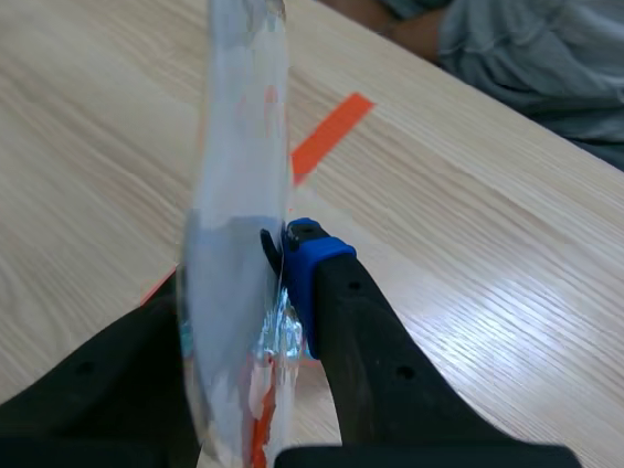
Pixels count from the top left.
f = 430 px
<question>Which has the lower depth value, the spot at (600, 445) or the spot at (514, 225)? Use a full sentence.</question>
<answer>When the spot at (600, 445) and the spot at (514, 225) are compared by distance to the camera, the closer is the spot at (600, 445).</answer>
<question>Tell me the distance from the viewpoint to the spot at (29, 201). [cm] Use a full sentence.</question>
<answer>The spot at (29, 201) has a depth from the camera of 27.7 cm.</answer>
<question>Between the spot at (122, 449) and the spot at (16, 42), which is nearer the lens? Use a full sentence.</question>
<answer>From the camera's viewpoint, the closer of the spot at (16, 42) and the spot at (122, 449) is the spot at (122, 449).</answer>
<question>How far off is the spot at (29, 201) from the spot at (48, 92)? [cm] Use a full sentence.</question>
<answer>The straight-line distance between the spot at (48, 92) and the spot at (29, 201) is 9.2 cm.</answer>
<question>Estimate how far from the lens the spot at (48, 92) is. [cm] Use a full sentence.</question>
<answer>From the look of it, the spot at (48, 92) is 31.5 cm from the camera.</answer>
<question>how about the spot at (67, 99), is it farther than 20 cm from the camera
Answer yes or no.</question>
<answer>Yes</answer>
